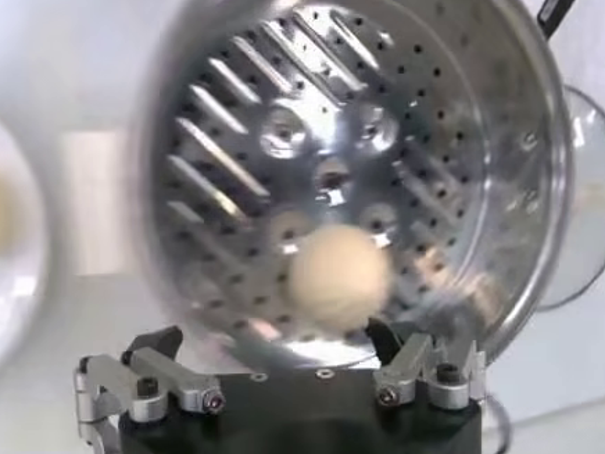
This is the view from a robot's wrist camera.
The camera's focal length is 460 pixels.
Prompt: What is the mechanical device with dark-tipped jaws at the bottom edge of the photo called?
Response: Gripper

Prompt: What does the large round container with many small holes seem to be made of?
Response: Shiny metal

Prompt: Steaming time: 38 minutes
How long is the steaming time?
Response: 38 minutes

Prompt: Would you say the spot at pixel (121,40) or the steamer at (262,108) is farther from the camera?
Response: The spot at pixel (121,40).

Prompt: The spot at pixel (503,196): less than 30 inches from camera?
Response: Yep.

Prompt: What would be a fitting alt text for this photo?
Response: A robot gripper hovers over a perforated metal pot with a pale, rounded item inside.

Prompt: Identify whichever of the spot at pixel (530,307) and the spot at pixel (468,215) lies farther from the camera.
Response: The spot at pixel (468,215).

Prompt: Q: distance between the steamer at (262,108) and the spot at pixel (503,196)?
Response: Around 8.0 inches.

